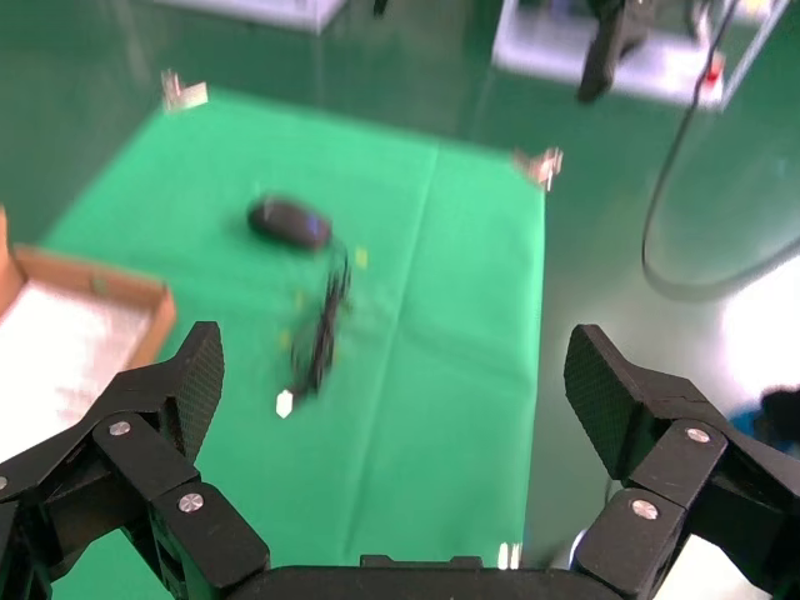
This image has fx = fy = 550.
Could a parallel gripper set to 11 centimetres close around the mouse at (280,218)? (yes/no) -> Yes
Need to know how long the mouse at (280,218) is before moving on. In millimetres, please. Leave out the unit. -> 96
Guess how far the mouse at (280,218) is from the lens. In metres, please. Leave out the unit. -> 0.621
